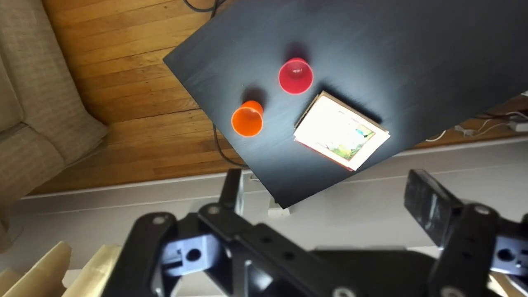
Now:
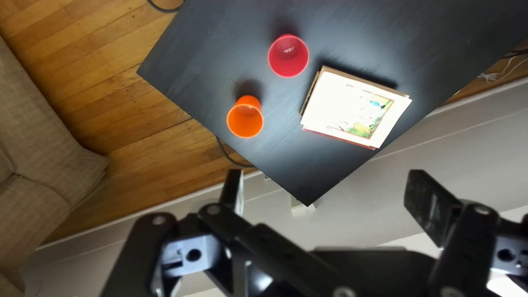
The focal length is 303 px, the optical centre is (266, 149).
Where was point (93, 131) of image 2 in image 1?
[101, 100]
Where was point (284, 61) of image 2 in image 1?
[291, 79]
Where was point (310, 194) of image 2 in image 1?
[289, 199]
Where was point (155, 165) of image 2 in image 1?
[151, 144]
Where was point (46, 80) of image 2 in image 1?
[70, 43]
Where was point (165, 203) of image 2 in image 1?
[152, 182]
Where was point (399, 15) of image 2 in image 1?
[393, 64]
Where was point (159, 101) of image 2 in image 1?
[169, 86]
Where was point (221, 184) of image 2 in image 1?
[209, 175]
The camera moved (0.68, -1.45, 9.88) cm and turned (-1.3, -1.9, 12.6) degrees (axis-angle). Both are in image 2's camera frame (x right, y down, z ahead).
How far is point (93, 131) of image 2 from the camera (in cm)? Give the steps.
Same point in image 1: (101, 100)
Lens distortion: small
With the camera's turn undone = (101, 100) rotated by (1.3, 1.9, -12.6) degrees = (106, 129)
Parallax in x = 106 - 93 = 13 px
Pixels from centre = 106 - 266 = -160 px
Depth = (focal length * move right - pixels from centre * move ahead) / parallax = (303 * 0.68 - (-160) * 9.88) / 13 = (206.04 - (-1580.8)) / 13 = 1786.84 / 13 = 137.4 cm
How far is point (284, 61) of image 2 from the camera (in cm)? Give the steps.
Same point in image 1: (291, 79)
Lens distortion: small
With the camera's turn undone = (291, 79) rotated by (1.3, 1.9, -12.6) degrees = (284, 67)
Parallax in y = 67 - 61 = 6 px, too small to triangulate
Depth: about 63.1 cm
